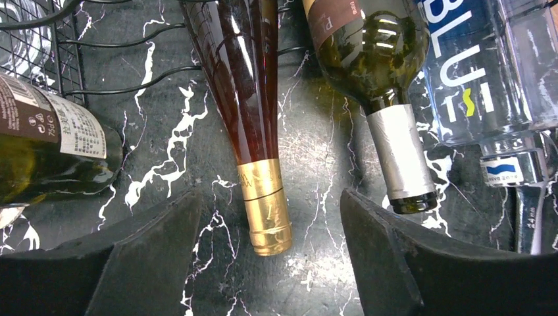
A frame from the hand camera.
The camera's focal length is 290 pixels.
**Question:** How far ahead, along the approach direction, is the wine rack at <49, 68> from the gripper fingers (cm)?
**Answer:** roughly 13.1 centimeters

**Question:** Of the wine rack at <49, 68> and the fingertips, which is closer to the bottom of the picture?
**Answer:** the fingertips

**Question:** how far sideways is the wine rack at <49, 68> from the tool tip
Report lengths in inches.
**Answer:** left: 7.4 inches

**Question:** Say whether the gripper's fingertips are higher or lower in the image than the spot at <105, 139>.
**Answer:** lower

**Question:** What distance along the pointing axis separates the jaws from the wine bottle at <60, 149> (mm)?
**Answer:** roughly 22 millimeters

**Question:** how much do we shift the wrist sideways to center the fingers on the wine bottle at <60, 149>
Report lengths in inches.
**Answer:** left: 4.5 inches

